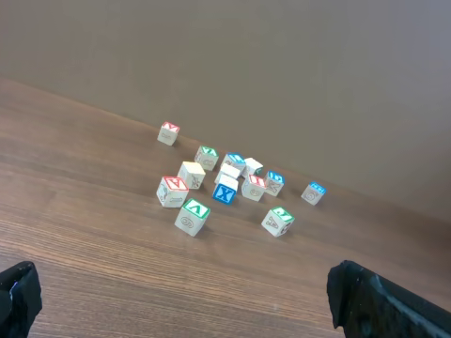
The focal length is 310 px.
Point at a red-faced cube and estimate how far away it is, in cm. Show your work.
Position in the image: (255, 184)
Opposite edges: (249, 198), (258, 177)
Size in pixels = √((258 − 249)² + (198 − 177)²) = 23 px
Physical size ≈ 3.9 cm
Distance = focal length × physical size / size in pixels = 310 × 3.9 / 23 = 52.6 cm
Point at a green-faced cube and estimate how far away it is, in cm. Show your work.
Position in the image: (277, 221)
Opposite edges: (268, 231), (286, 210)
Size in pixels = √((286 − 268)² + (231 − 210)²) = 28 px
Physical size ≈ 4.0 cm
Distance = focal length × physical size / size in pixels = 310 × 4.0 / 28 = 44.3 cm
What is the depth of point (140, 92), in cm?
58.7
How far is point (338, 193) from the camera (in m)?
0.666
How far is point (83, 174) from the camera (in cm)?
40.7
